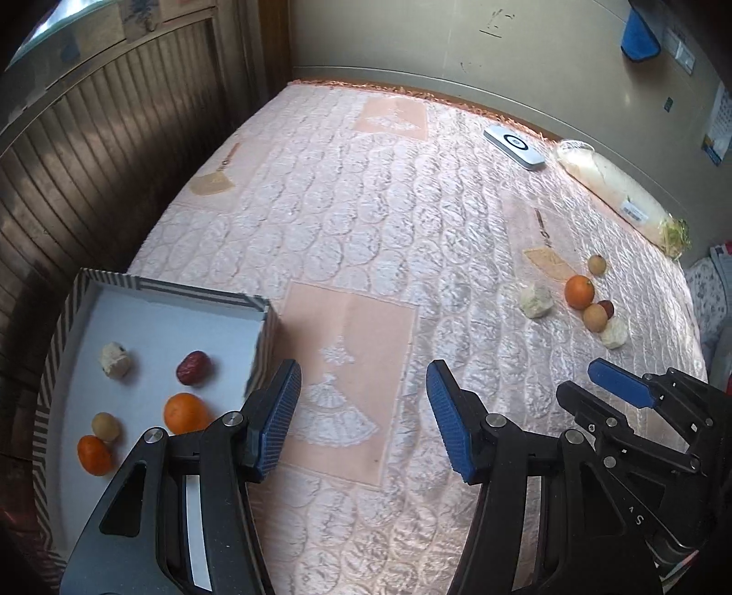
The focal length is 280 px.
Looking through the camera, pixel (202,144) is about 0.412 m away.
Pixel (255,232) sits 0.240 m from the camera.
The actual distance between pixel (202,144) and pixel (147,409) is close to 0.475 m.
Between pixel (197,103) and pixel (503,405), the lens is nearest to pixel (503,405).
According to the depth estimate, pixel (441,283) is 0.224 m from the camera.
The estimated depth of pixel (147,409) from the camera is 0.158 m.
